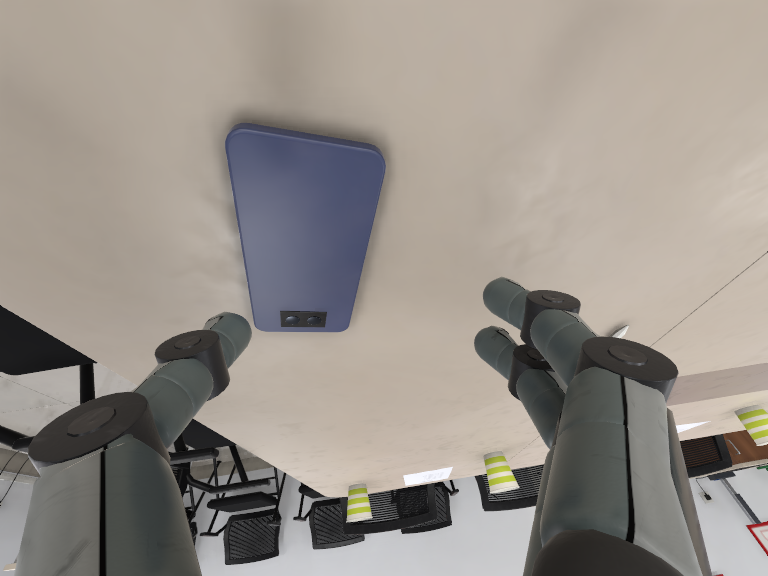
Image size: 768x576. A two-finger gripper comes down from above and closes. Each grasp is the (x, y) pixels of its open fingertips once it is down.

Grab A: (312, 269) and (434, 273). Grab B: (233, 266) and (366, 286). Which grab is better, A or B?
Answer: B

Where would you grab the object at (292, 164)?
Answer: [[229, 250], [374, 260]]

